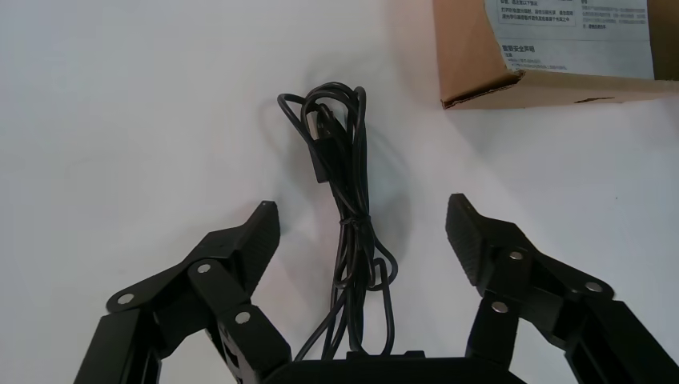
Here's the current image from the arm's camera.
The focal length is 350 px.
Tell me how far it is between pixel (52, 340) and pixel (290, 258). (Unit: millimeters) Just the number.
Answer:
97
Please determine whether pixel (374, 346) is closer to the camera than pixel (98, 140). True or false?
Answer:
false
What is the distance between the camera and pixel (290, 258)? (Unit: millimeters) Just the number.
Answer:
166
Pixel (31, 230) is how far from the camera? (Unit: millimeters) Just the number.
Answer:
132
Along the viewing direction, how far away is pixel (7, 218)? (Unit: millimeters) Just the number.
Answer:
130
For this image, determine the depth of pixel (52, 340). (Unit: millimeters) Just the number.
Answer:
135
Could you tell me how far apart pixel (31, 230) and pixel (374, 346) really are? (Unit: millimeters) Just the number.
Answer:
159
